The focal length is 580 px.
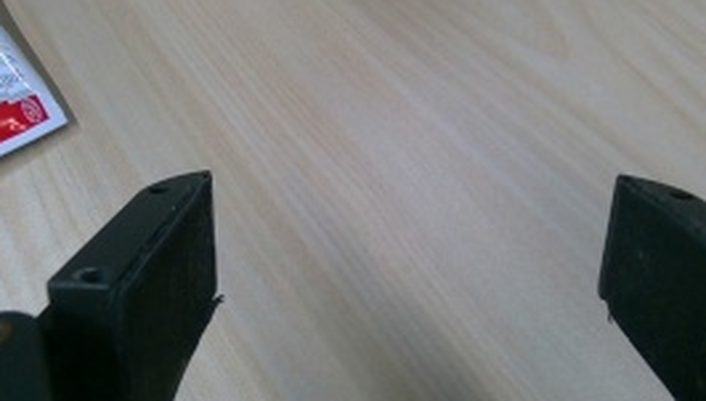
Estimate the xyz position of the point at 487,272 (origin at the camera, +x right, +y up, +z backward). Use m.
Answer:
(0.037, -0.019, -0.160)

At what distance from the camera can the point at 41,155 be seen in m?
0.18

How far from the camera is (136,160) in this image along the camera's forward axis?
0.585 ft

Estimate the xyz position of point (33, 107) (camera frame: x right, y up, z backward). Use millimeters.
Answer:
(-101, 29, -180)

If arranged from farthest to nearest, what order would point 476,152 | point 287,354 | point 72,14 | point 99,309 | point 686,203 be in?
point 72,14 → point 476,152 → point 287,354 → point 686,203 → point 99,309

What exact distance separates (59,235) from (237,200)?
0.05 m

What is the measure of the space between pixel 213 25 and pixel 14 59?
0.07m

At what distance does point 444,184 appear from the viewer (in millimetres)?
170

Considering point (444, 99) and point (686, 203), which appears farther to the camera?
point (444, 99)

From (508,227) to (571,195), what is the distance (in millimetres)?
22

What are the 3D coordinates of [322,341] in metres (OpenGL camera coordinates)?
(-0.008, -0.037, -0.155)

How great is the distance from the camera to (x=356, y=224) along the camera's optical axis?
167mm

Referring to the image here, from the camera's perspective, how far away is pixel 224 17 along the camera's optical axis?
199 mm

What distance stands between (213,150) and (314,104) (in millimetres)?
35

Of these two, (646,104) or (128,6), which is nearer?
(646,104)

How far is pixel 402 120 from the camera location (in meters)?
0.18

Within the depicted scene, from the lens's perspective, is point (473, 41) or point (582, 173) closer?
point (582, 173)

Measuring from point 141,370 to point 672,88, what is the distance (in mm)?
175

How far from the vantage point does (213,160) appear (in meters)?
0.18

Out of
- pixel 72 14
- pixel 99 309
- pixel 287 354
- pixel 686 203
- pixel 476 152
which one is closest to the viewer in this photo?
pixel 99 309

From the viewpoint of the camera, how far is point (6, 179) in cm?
17.8

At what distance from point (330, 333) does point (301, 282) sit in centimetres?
1.6

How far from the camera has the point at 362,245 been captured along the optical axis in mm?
164
